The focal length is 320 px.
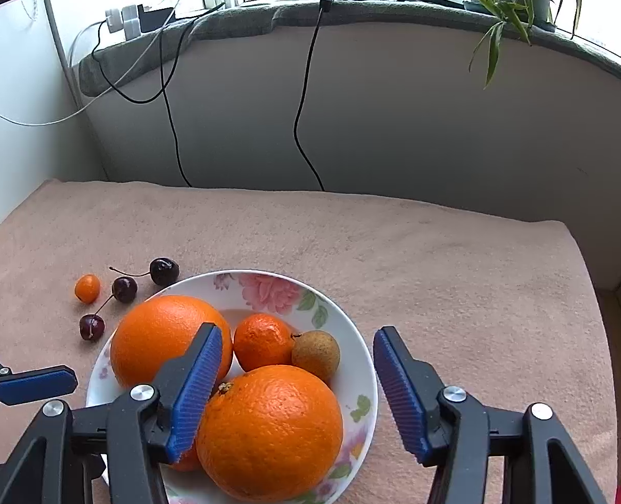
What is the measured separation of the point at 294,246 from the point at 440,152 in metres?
0.257

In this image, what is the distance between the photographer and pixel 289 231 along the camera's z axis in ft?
0.967

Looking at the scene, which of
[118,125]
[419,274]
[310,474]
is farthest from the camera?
[118,125]

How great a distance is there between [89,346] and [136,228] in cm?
15.1

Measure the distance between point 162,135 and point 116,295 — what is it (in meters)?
0.355

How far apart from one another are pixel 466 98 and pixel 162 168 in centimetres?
51.8

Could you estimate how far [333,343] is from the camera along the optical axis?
168mm

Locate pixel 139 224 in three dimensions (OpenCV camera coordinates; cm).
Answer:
(-19.5, -3.1, 32.5)

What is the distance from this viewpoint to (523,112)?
0.319 m

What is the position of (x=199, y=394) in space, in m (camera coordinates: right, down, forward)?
(-0.034, 0.044, 0.087)

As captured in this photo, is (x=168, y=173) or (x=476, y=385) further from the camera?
(x=168, y=173)

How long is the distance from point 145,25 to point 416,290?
58.3cm

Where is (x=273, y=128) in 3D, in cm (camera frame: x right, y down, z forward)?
(-5.2, -17.7, 43.1)

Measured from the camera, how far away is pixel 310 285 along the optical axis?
0.819 feet

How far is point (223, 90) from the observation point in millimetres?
404

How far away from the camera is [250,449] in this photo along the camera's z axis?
0.105 meters

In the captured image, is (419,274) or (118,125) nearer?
(419,274)

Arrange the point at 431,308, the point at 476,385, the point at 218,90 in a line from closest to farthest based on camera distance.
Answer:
the point at 476,385 < the point at 431,308 < the point at 218,90

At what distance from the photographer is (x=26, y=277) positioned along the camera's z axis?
279mm

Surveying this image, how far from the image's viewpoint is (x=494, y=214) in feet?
1.409

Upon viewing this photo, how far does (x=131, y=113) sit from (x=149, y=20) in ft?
0.586

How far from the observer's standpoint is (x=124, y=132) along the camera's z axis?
504mm

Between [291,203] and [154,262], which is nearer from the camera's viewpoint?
[154,262]
